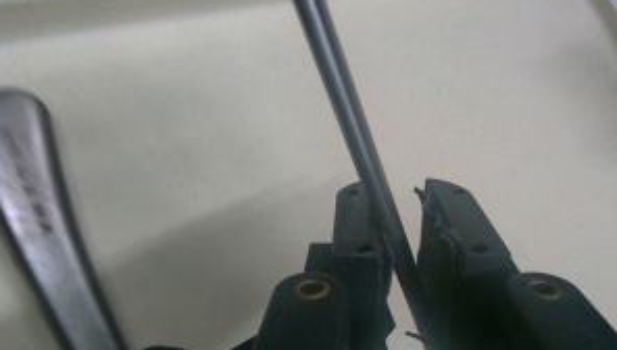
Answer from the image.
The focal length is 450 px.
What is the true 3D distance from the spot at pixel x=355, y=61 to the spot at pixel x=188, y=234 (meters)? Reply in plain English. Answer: distance from the spot at pixel x=355, y=61 to the spot at pixel x=188, y=234 is roughly 0.096 metres
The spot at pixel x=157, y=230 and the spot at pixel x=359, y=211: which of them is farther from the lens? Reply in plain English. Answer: Measured from the camera, the farther of the spot at pixel x=157, y=230 and the spot at pixel x=359, y=211 is the spot at pixel x=157, y=230.
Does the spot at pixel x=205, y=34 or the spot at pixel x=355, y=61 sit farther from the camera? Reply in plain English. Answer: Given the spot at pixel x=205, y=34 and the spot at pixel x=355, y=61, the farther one from the lens is the spot at pixel x=355, y=61.
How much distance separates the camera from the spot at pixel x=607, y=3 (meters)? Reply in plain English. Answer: The spot at pixel x=607, y=3 lies at roughly 0.285 metres from the camera.
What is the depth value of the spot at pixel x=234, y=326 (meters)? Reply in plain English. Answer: The spot at pixel x=234, y=326 is at a depth of 0.122 metres.
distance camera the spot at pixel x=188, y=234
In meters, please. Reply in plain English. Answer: The spot at pixel x=188, y=234 lies at roughly 0.128 metres from the camera.
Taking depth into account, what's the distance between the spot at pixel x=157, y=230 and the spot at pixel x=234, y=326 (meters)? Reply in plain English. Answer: Straight-line distance, the spot at pixel x=157, y=230 to the spot at pixel x=234, y=326: 0.033 metres.
